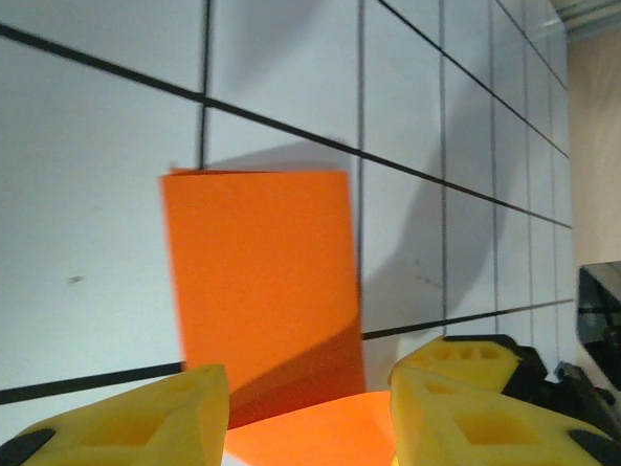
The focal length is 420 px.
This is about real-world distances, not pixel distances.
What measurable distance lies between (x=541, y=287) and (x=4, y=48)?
0.510 meters

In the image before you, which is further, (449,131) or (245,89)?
(449,131)

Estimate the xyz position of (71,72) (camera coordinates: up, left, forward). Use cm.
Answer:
(4.9, 7.3, 12.5)

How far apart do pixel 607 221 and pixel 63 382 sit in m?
0.691

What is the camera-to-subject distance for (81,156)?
126 mm

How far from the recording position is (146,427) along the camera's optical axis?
0.072 metres

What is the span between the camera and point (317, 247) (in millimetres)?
200

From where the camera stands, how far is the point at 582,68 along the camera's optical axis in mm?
632

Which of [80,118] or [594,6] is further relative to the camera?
[594,6]

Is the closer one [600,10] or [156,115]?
[156,115]

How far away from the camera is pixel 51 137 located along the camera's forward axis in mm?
120

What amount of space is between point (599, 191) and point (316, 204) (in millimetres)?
581

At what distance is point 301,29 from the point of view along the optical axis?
0.200 meters

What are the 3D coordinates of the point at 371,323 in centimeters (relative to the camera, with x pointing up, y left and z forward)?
(-5.0, -3.4, 23.0)

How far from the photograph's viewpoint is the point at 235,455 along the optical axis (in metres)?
0.159

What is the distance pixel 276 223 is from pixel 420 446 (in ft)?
0.397

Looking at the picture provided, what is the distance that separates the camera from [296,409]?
185mm

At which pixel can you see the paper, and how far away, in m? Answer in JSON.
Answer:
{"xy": [262, 266], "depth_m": 0.175}
